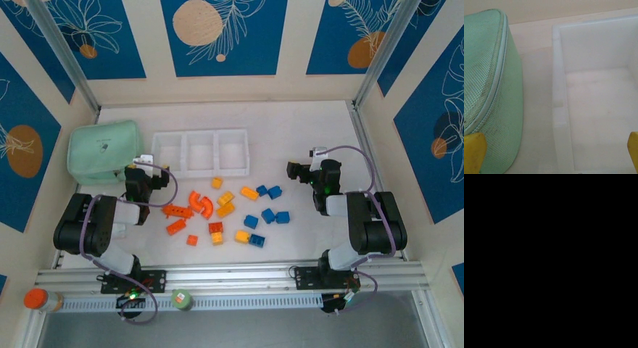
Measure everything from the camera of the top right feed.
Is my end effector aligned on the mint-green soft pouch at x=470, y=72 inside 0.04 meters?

no

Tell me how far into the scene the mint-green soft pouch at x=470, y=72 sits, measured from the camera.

0.119 meters or so.

